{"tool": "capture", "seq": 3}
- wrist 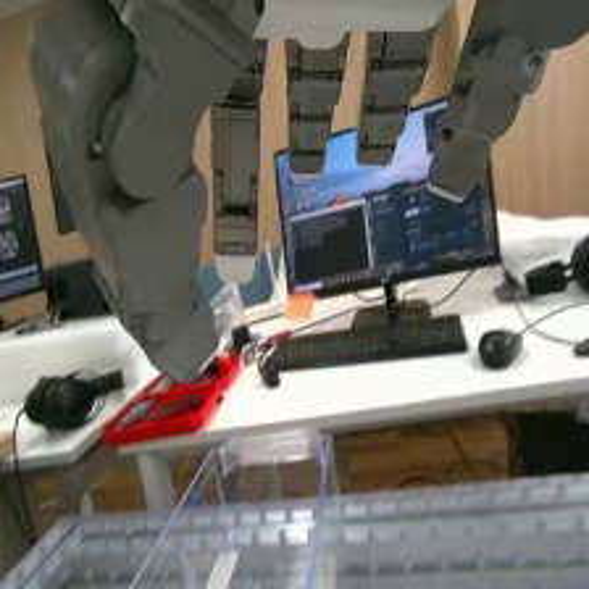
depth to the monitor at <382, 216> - 739 millimetres
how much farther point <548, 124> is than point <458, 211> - 1421 millimetres
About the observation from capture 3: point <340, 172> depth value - 754 millimetres
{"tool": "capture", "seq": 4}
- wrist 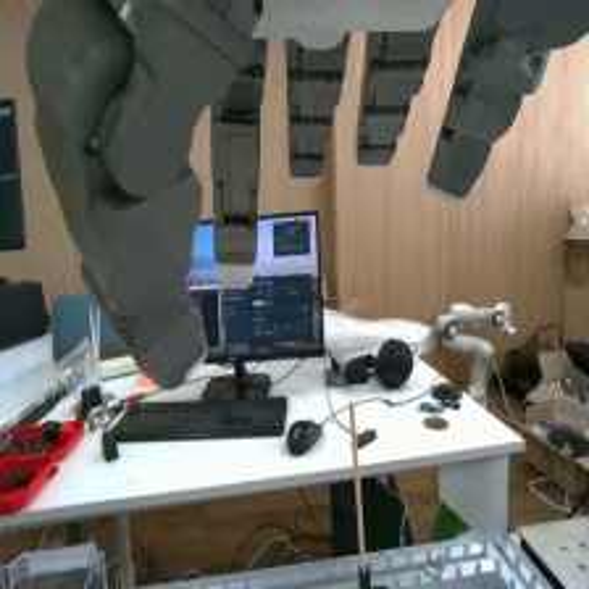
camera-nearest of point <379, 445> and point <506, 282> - Point <379, 445>
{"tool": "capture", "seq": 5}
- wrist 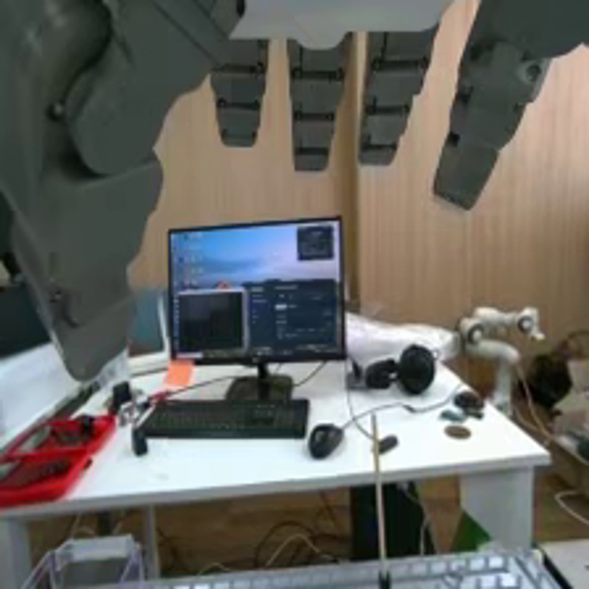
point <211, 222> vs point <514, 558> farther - Point <211, 222>
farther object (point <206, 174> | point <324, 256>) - Point <206, 174>
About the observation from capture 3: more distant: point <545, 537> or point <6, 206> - Point <6, 206>
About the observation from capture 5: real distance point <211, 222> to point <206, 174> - 250 millimetres
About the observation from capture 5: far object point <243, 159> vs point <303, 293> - Point <243, 159>
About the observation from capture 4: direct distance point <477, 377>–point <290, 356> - 1956 millimetres
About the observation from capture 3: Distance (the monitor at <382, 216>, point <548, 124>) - 2007 millimetres
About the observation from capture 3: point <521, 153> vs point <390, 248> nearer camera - Point <390, 248>
